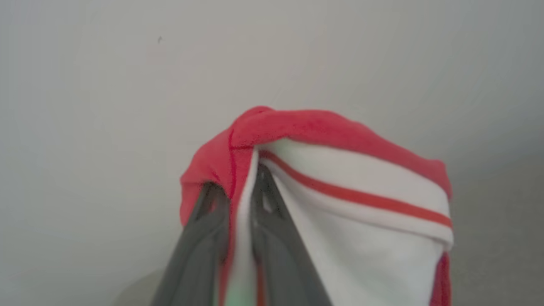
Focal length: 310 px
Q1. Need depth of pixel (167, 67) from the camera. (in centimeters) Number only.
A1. 41.7

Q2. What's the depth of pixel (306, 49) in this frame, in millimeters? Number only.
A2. 431

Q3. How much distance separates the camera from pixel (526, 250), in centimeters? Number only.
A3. 46.3

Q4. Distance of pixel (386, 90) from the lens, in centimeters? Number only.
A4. 49.8

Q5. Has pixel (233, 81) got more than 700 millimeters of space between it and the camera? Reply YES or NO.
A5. NO

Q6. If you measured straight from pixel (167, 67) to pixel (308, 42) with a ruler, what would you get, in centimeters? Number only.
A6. 20.2

